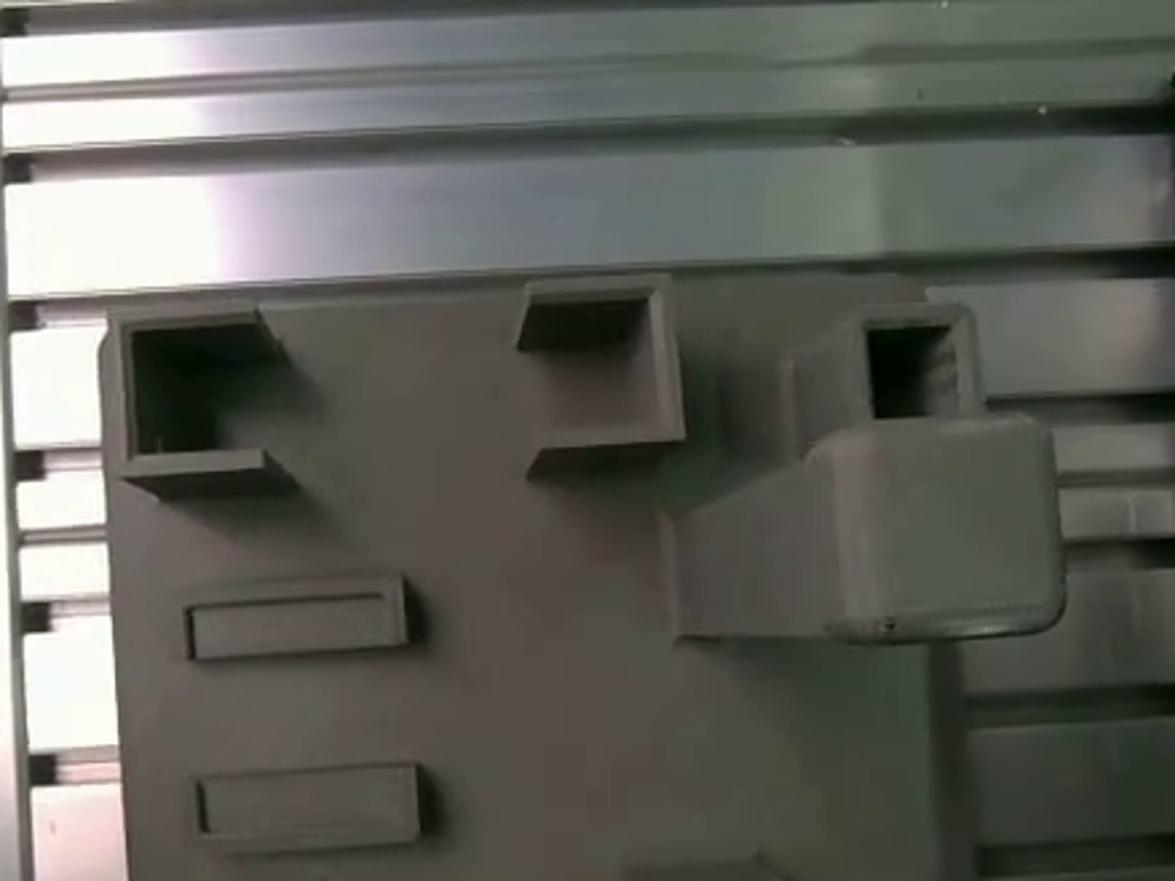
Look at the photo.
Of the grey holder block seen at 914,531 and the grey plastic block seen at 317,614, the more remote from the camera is the grey plastic block.
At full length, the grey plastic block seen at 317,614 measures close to 2 inches.
